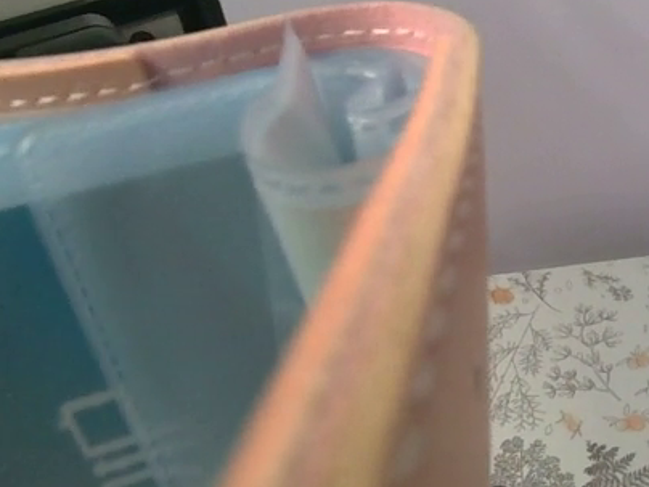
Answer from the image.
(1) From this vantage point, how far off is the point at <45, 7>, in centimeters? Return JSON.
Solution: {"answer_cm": 15.8}
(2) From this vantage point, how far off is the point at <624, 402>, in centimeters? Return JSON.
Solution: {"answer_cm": 46.2}
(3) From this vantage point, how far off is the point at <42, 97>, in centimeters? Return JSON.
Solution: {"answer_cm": 10.0}
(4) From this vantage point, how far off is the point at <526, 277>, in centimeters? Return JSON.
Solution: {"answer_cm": 58.9}
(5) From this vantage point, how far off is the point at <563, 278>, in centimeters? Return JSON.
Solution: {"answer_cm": 57.4}
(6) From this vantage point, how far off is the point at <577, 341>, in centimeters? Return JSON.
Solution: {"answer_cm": 51.7}
